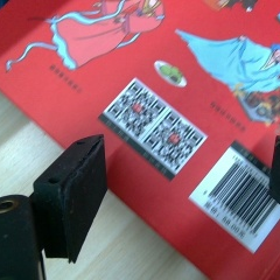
open gripper how much for the barcode @ (238, 195)? A rough figure will do.

approx. 3 cm

